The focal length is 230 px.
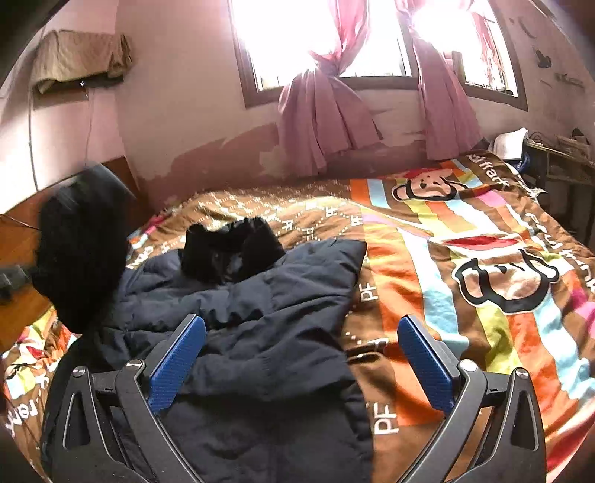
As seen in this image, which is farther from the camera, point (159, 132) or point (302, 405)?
point (159, 132)

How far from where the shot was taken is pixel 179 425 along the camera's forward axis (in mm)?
144

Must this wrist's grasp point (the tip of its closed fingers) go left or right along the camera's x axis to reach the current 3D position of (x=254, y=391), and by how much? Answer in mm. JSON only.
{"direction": "left", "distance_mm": 40}

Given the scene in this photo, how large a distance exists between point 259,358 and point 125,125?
1702 mm

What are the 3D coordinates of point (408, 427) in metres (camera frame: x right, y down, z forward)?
(0.101, 0.162, 0.147)

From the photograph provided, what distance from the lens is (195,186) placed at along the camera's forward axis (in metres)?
1.237

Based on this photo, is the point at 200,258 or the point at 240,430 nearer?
the point at 240,430

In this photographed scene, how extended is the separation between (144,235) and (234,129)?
706 mm

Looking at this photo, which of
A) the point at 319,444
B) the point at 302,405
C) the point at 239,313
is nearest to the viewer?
the point at 319,444

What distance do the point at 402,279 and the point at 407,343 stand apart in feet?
0.789

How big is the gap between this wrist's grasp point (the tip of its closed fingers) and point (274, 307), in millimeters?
149

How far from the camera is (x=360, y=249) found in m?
0.337

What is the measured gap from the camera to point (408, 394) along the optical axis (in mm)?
169

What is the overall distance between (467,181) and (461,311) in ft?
2.549

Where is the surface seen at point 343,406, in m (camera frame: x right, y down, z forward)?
(0.036, 0.126, 0.154)

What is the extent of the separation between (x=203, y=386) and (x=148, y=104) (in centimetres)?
157.5

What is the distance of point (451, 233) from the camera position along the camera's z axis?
20.07 inches

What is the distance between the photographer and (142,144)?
111.5cm

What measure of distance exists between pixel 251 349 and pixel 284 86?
1.171m

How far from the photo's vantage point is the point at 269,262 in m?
0.415

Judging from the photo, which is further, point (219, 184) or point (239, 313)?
point (219, 184)

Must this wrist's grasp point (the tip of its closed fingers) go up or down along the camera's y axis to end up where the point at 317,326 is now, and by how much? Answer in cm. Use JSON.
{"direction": "down", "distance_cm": 3.7}

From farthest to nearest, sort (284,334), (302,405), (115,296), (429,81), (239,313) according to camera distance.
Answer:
(429,81), (115,296), (239,313), (284,334), (302,405)

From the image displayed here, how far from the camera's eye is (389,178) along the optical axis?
91.5 centimetres

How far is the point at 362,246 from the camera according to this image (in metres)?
0.343

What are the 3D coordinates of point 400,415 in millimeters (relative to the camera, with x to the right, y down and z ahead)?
(94, 152, 156)

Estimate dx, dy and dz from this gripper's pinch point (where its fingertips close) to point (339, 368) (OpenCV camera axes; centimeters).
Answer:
(3.4, 6.4, 4.9)
